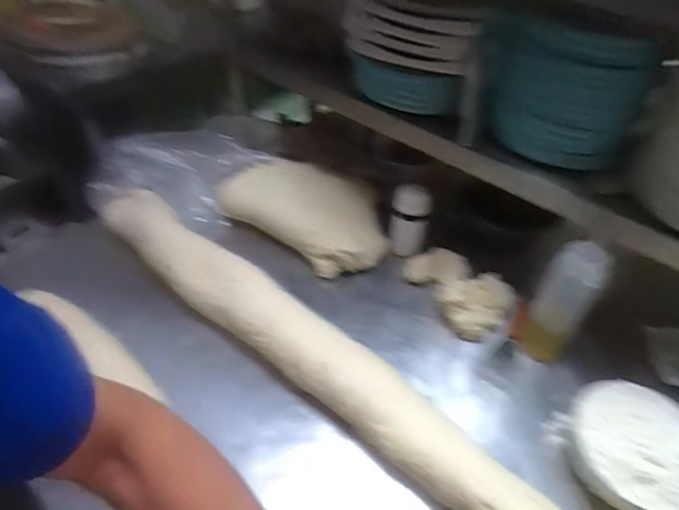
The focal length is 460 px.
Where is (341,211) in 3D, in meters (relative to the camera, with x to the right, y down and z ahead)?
(0.007, -0.101, 1.066)

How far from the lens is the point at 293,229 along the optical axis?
1080 mm

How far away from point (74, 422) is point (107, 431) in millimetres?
47

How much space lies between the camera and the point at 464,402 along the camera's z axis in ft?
2.503

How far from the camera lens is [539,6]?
71.5 centimetres

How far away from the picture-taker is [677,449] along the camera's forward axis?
588 mm

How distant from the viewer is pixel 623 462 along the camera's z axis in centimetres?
59.2

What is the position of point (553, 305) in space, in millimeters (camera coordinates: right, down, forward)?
(346, 82, 722)

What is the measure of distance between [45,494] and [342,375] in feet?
1.367

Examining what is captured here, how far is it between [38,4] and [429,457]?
8.474ft

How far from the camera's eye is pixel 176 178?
1.158 m

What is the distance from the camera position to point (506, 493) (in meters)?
0.560

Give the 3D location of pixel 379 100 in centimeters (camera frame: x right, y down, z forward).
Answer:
(8.2, -30.7, 91.9)

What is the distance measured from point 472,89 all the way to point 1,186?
2053mm

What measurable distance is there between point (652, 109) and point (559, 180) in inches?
6.95

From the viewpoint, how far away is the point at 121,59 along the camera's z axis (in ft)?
5.758

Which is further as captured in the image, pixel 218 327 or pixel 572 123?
pixel 218 327

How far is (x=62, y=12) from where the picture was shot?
212.5 centimetres

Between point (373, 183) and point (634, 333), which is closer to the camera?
point (634, 333)

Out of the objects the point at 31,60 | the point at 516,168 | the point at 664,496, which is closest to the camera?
the point at 664,496

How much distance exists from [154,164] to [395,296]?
67.7 cm

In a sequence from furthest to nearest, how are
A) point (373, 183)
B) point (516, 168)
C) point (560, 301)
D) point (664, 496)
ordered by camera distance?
point (373, 183), point (516, 168), point (560, 301), point (664, 496)

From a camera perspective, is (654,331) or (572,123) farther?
(654,331)
